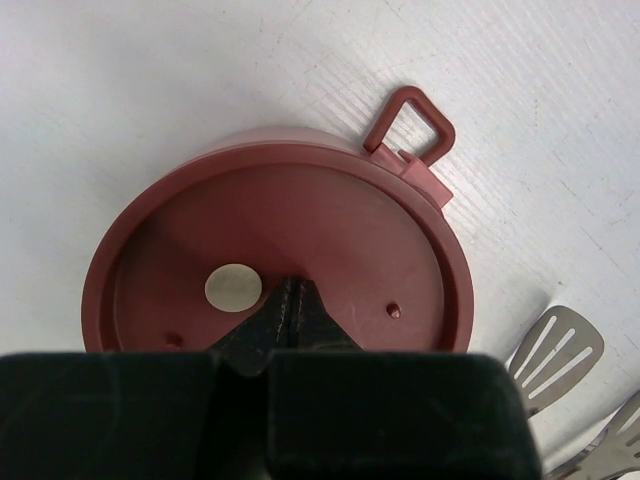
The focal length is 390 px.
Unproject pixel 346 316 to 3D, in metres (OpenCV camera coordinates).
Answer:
(0.013, 0.028, 0.153)

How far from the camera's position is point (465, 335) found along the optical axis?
15.4 centimetres

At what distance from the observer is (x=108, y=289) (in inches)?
5.33

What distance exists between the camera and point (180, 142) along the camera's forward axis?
0.187 meters

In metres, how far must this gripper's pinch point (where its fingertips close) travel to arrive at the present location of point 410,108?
0.105

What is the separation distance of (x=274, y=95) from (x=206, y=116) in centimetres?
3.4

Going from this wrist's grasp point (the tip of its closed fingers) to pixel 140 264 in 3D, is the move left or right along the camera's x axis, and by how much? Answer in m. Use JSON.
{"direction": "left", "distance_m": 0.055}

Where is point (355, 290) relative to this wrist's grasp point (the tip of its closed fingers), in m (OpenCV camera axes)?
(0.022, 0.001, 0.000)

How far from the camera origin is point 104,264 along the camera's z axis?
0.425 feet

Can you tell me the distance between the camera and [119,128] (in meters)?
0.184

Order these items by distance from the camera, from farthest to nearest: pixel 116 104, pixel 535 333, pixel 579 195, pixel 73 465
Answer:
pixel 535 333
pixel 579 195
pixel 116 104
pixel 73 465

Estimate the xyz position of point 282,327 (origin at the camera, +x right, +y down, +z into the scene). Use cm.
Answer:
(-0.7, 2.0, 9.6)

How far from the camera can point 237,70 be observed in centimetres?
17.8

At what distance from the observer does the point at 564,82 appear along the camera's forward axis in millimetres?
190

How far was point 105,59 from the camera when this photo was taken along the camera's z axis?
0.173m

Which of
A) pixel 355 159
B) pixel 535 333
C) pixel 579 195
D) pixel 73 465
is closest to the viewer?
pixel 73 465

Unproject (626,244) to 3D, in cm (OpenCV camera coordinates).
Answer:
(18.1, 0.0, 22.4)

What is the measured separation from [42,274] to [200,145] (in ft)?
0.364

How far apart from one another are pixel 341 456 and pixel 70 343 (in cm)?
24.1

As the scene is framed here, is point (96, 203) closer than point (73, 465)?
No

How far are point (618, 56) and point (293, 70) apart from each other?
15.7cm

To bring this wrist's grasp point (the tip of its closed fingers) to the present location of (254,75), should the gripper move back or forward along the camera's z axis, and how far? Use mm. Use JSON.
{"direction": "forward", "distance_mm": 30}

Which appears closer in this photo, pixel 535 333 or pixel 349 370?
pixel 349 370

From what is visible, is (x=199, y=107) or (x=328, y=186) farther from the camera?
(x=199, y=107)

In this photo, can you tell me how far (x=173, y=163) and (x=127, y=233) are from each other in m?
0.073

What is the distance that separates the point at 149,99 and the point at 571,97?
20.4cm

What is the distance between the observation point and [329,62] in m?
0.180
